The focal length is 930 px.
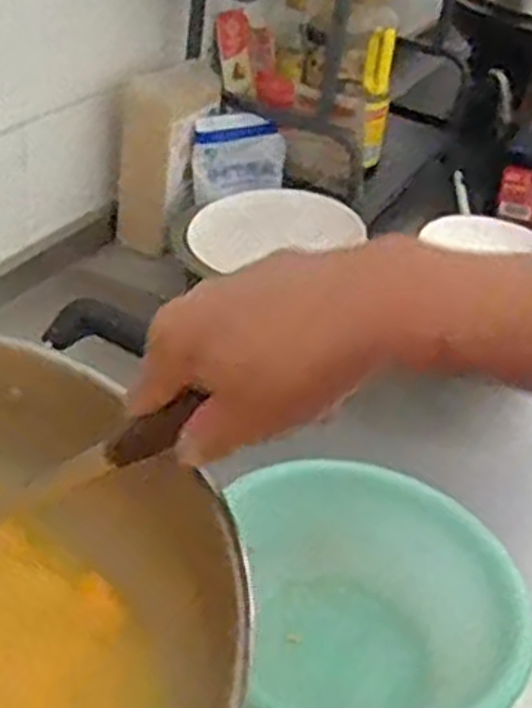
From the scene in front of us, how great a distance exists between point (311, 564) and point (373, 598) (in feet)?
0.160

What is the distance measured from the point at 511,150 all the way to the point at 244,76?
1.120ft

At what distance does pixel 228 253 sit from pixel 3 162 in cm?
22.7

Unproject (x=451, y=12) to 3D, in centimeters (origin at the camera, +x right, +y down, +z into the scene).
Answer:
(27.9, -51.5, 136.8)

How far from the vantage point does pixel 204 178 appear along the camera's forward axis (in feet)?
3.283

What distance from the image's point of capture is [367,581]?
661 mm

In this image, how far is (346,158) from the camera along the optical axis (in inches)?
40.11

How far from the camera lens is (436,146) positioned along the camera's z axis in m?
1.369

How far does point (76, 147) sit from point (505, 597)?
0.568m

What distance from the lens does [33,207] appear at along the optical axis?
2.869ft

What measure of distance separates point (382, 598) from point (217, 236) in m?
0.392

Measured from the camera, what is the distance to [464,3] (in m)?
1.364

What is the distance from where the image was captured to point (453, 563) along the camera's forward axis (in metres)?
0.645

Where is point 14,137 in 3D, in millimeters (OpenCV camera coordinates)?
(-234, -201, 847)

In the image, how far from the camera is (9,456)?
1.672ft

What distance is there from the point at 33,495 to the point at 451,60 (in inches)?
41.29

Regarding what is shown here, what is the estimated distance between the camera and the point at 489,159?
1397 mm

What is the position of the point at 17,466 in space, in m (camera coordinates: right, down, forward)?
(-0.134, 0.060, 0.510)
